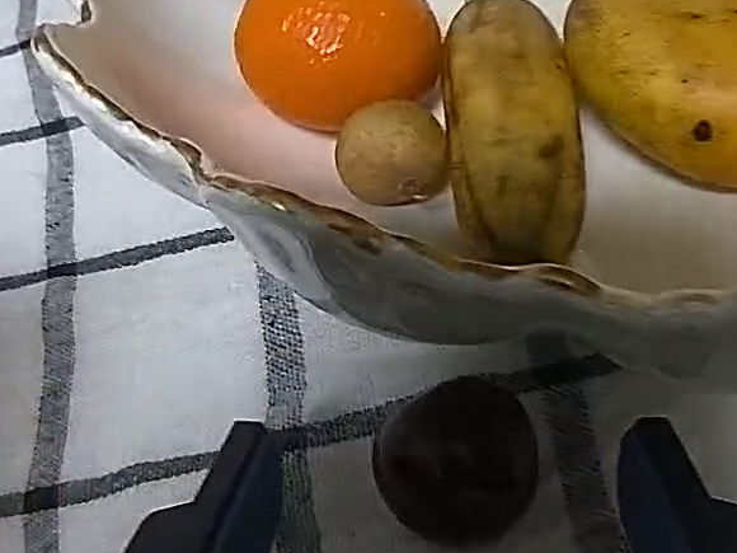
[request] If this photo were rotated a quarter turn counterclockwise, would the small brown fruit at <390, 153> end up below or above the mango?
[reply] Below
[request] Which is safer from a crop that removes the bottom part of the photo, the dark round fruit at <460, 460> or the small brown fruit at <390, 153>?
[reply] The small brown fruit
[request] Reading across the image the way English is read, which one comes earlier, the mango or the banana?
[reply] The banana
[request] If this photo were flipped top-to-bottom, on which side of centre would the banana be: left or right?
[reply] Right
